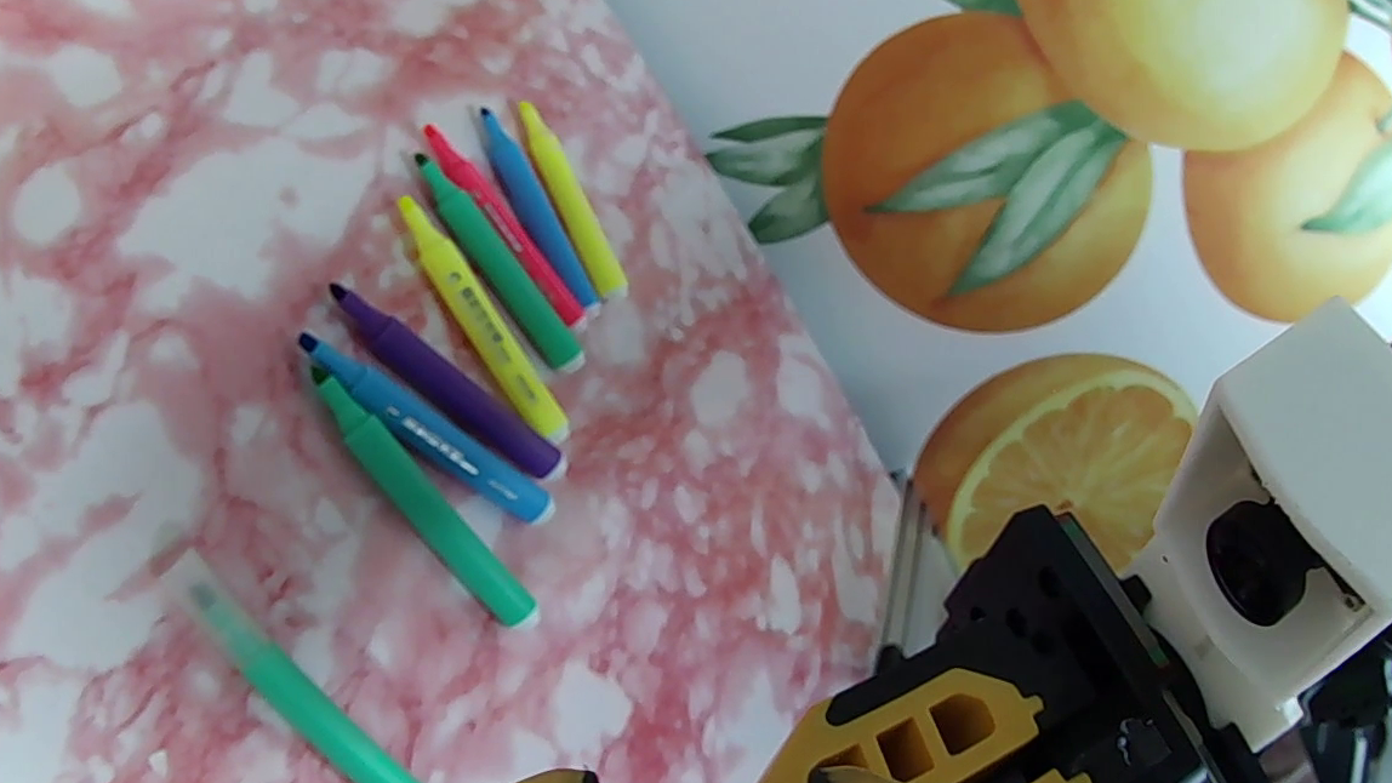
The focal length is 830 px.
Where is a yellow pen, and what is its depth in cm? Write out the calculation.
Location: (460, 287)
Edges: (401, 198), (557, 441)
Apparent size = sqrt((557 - 401)^2 + (441 - 198)^2) = 289 px
Physical size ≈ 12.1 cm
Depth = focal length * physical size / apparent size = 830 * 12.1 / 289 = 34.8 cm
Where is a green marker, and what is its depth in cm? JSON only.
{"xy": [471, 228], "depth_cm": 34.2}
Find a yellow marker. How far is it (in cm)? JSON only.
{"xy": [572, 206], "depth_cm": 40.6}
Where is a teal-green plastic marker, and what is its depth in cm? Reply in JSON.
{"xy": [384, 461], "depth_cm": 26.4}
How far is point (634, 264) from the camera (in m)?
0.471
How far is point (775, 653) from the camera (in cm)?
44.9
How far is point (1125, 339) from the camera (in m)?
0.625
